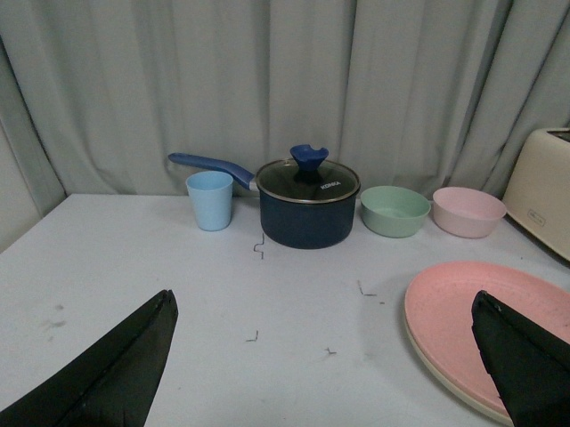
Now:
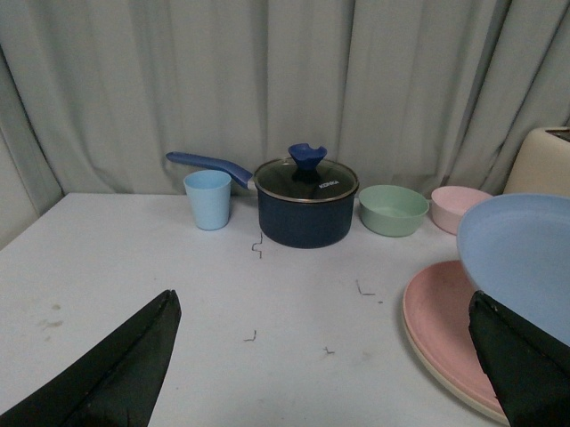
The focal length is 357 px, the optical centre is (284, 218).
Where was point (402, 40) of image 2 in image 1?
[403, 41]
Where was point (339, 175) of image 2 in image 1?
[341, 176]
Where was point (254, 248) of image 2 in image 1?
[256, 249]
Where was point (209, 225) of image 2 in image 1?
[211, 226]
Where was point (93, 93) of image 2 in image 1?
[96, 95]
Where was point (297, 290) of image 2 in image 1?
[299, 291]
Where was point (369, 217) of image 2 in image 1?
[370, 218]
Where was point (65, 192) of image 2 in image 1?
[68, 193]
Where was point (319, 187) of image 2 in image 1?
[320, 188]
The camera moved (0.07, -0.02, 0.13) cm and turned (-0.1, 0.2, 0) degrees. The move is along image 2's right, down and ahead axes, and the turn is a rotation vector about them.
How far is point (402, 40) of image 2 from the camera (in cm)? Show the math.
Same point in image 1: (403, 41)
Lens distortion: small
Without the rotation = (403, 41) rotated by (0.1, -0.2, 0) degrees = (402, 40)
Disparity in x = 402 - 402 = 0 px, too small to triangulate
Depth by eye ≈ 52.5 cm
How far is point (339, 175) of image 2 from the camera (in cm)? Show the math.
Same point in image 1: (341, 176)
Lens distortion: small
Without the rotation = (341, 176) rotated by (0.1, -0.2, 0) degrees = (340, 175)
Disparity in x = 340 - 339 = 1 px, too small to triangulate
Depth by eye ≈ 57.2 cm
